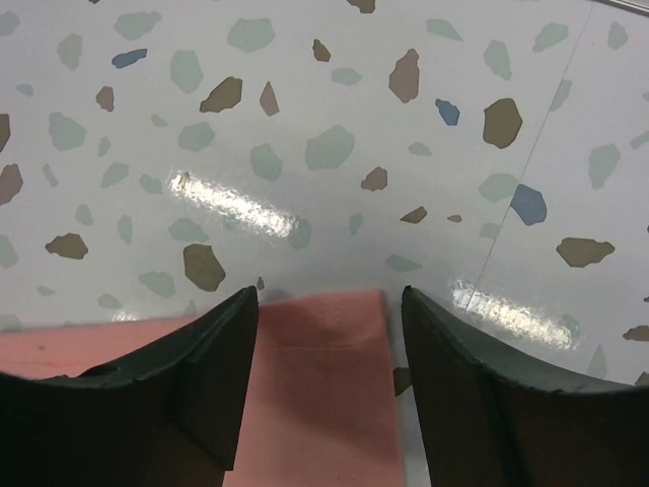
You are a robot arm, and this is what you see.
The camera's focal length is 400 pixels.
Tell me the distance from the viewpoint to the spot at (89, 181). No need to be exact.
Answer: Somewhere near 17 cm.
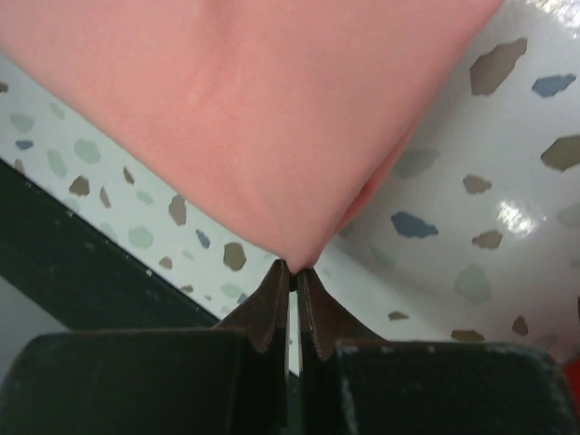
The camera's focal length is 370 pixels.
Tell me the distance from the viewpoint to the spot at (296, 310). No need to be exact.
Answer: Somewhere near 9 cm.
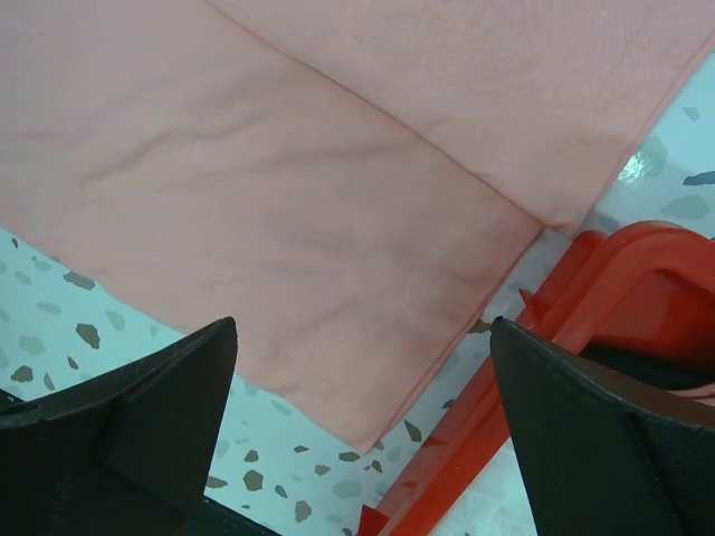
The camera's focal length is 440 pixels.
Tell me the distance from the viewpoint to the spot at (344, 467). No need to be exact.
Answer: Somewhere near 29 cm.
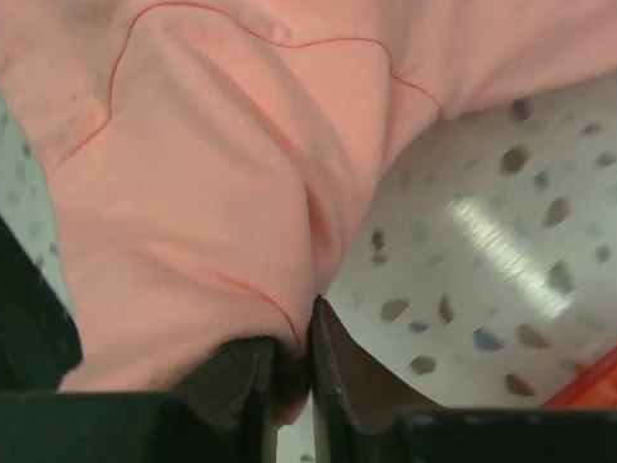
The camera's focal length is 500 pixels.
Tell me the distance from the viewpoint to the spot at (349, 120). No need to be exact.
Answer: Somewhere near 16 cm.
